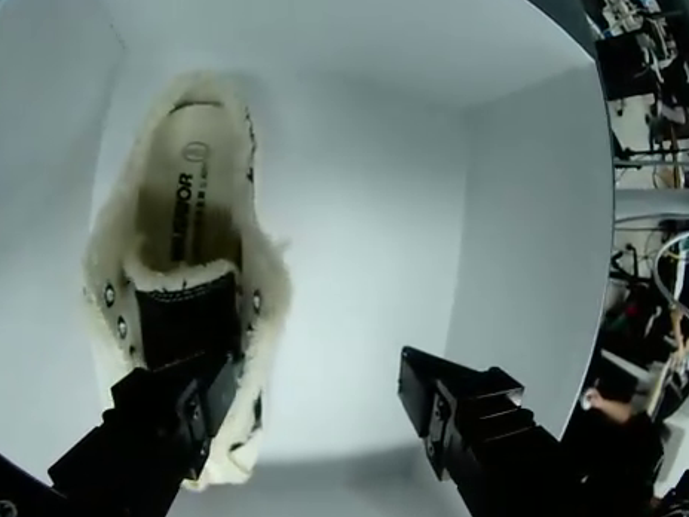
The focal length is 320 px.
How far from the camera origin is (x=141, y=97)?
0.157 meters

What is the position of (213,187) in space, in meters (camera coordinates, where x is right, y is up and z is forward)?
(-0.071, 0.038, 0.158)

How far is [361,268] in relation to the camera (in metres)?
0.229

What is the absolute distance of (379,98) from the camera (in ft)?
0.723

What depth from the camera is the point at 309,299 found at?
0.217 metres

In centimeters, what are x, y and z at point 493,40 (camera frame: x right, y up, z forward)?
(9.2, 12.6, 13.7)

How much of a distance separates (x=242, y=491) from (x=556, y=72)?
0.405 m

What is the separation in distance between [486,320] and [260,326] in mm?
181

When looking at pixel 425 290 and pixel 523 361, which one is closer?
pixel 523 361

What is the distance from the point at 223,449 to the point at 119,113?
0.726ft

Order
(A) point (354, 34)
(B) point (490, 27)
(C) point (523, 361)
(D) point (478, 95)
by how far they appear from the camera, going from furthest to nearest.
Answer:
(D) point (478, 95) > (C) point (523, 361) > (A) point (354, 34) > (B) point (490, 27)

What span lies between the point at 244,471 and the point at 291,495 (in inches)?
3.55

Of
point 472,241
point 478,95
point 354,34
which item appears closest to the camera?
point 354,34

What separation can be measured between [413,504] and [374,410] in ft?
0.360

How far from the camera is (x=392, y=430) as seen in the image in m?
0.259

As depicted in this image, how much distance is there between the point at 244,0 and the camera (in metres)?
0.121

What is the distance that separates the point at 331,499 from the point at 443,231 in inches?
10.20

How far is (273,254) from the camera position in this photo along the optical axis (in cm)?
12.2

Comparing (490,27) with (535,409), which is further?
(535,409)

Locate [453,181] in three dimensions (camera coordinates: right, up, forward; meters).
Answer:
(0.094, 0.064, 0.253)

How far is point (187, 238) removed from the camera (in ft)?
0.513

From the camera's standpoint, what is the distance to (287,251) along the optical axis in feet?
0.681

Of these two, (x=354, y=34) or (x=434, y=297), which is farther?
(x=434, y=297)
